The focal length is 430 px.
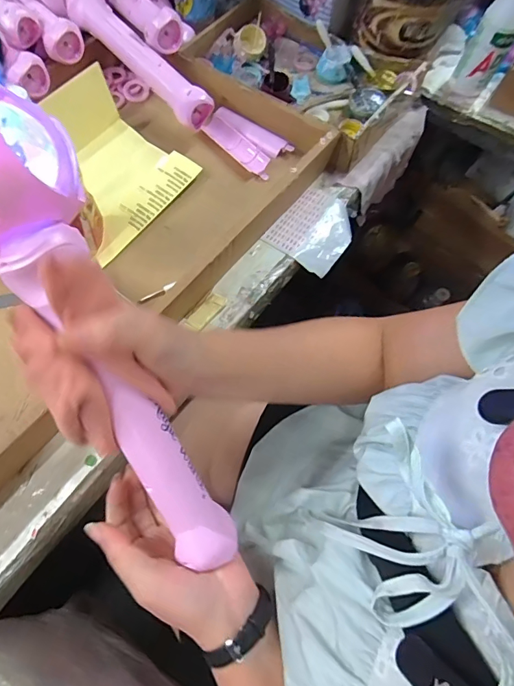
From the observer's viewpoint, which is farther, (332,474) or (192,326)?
(192,326)

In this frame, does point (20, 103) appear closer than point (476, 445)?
Yes

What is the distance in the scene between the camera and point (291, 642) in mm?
281

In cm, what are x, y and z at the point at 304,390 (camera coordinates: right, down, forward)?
(3.6, 3.9, 36.6)

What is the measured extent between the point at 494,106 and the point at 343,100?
20.8 centimetres

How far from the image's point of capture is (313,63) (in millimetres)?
662

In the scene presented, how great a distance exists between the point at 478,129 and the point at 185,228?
467 mm

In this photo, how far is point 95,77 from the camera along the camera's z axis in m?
0.499

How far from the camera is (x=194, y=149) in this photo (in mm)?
546

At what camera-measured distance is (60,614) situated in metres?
0.513

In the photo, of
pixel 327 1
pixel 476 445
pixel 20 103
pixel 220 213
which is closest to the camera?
pixel 20 103

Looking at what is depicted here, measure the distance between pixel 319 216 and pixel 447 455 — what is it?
36.4cm

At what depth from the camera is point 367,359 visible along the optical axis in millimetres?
369

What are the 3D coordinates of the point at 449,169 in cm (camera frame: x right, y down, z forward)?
(38.8, -36.4, 94.6)

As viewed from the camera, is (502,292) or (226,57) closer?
(502,292)

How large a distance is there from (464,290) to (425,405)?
76.2 centimetres

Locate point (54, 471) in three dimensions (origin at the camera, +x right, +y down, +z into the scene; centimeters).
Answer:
(-19.4, 12.0, 38.0)

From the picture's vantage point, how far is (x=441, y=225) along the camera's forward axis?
89.5 cm

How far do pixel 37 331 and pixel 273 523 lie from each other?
0.261m

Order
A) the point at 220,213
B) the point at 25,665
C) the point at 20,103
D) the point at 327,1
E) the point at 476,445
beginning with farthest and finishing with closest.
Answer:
the point at 327,1 > the point at 220,213 > the point at 25,665 > the point at 476,445 > the point at 20,103

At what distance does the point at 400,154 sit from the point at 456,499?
1.713 feet

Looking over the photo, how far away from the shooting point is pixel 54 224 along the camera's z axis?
23.2 cm

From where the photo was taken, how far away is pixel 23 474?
0.372m
